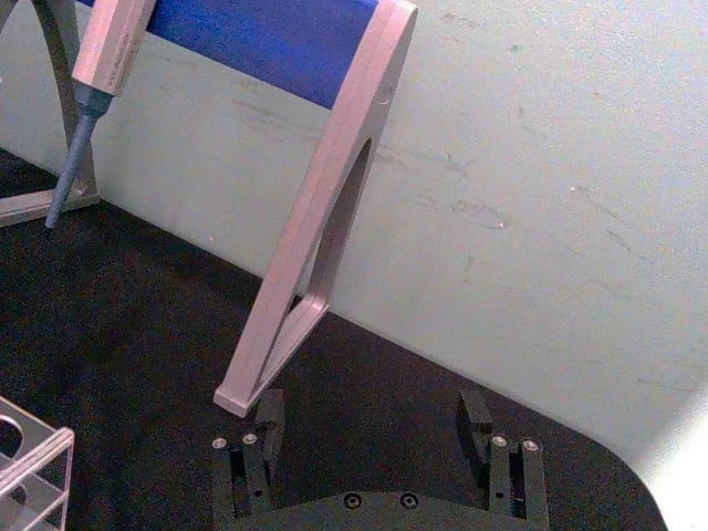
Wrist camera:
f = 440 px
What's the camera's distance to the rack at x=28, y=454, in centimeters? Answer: roughly 15.8 centimeters
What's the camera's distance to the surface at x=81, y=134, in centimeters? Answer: roughly 27.8 centimeters
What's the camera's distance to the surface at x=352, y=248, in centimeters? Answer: roughly 42.6 centimeters
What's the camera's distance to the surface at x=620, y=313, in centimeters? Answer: roughly 38.1 centimeters
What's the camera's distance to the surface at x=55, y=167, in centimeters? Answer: roughly 49.5 centimeters
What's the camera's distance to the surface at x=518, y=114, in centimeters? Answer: roughly 34.8 centimeters
